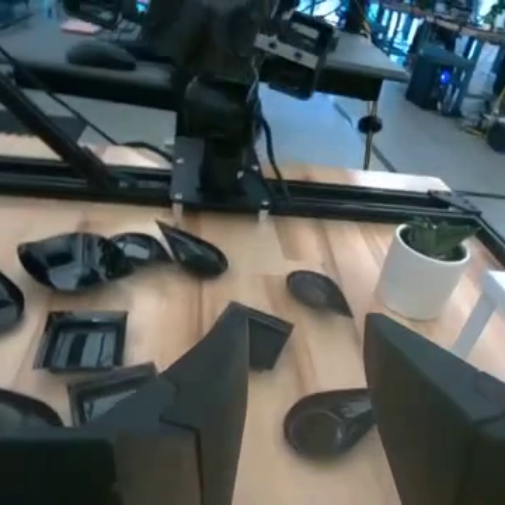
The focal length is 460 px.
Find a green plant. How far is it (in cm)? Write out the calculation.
Location: (434, 237)
Edges: (401, 234), (461, 243)
Apparent size = √((461 − 401)² + (243 − 234)²) = 61 px
Physical size ≈ 5.7 cm
Depth = focal length × physical size / apparent size = 460 × 5.7 / 61 = 43.0 cm
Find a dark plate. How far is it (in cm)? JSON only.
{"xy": [72, 261], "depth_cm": 42.5}
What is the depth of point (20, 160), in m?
0.57
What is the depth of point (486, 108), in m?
4.16
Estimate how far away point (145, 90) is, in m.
0.83
